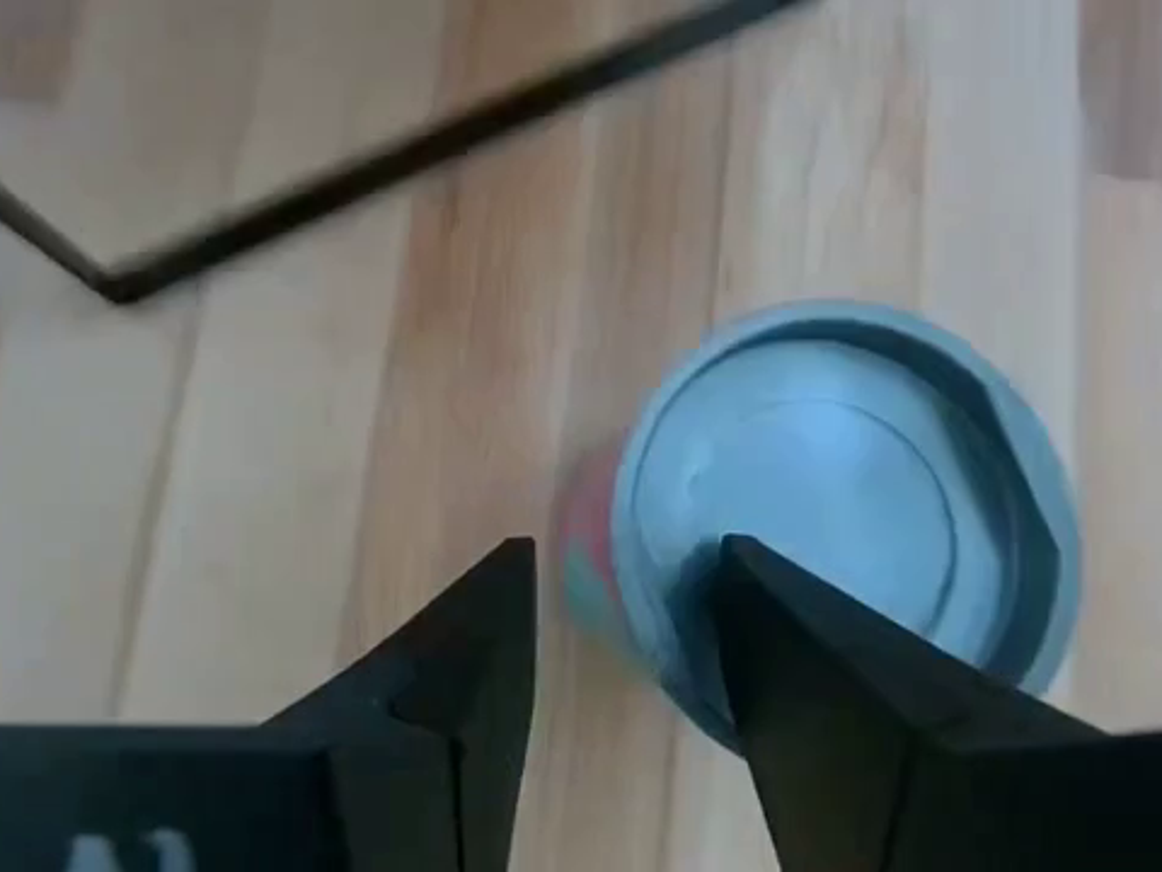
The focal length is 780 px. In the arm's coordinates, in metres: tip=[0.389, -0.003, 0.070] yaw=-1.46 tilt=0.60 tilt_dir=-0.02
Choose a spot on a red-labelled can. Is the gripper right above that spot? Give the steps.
Red-labelled can: pixel (836, 521)
Spot straight below the gripper: (638, 571)
Offset right in the picture ~ 0.028 m
Offset up in the picture ~ 0.006 m
Picture right, in the arm's axes = (cos(yaw), sin(yaw)) = (cos(-1.46), sin(-1.46)) = (0.111, -0.994)
Picture up, in the arm's axes = (-sin(yaw), cos(yaw)) = (0.994, 0.111)
Move = offset right * picture right + offset up * picture up = 0.028 * (0.111, -0.994) + 0.006 * (0.994, 0.111) = (0.009, -0.027) m
New position = tip + move = (0.389, -0.003) + (0.009, -0.027) = (0.398, -0.030) m
Distance to move = sqrt(0.009**2 + (-0.027)**2) = 0.028 m
Lined up (within 0.02 m)? 0.028 >= 0.02, so no
